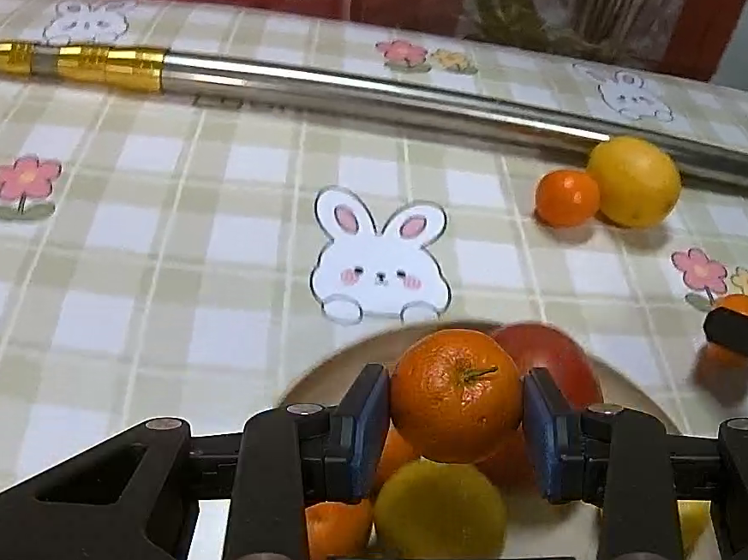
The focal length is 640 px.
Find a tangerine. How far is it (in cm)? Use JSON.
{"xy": [455, 385], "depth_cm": 14.2}
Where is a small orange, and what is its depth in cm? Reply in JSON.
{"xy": [336, 527], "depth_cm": 20.3}
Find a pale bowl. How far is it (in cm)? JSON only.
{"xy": [327, 374], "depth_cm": 26.4}
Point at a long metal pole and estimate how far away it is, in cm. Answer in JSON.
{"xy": [421, 99], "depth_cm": 44.0}
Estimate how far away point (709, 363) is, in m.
0.360
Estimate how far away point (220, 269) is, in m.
0.323
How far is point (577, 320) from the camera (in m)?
0.363
